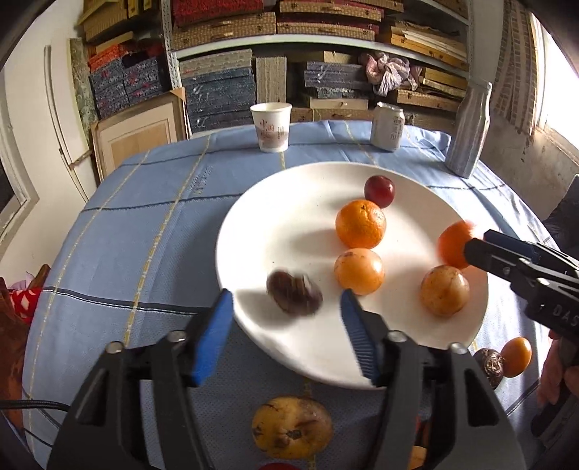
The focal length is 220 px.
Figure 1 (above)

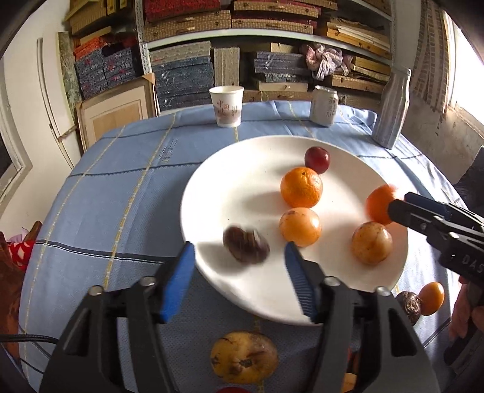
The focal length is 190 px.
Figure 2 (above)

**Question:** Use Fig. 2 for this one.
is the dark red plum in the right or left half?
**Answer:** right

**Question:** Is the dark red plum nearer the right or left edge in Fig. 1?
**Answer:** right

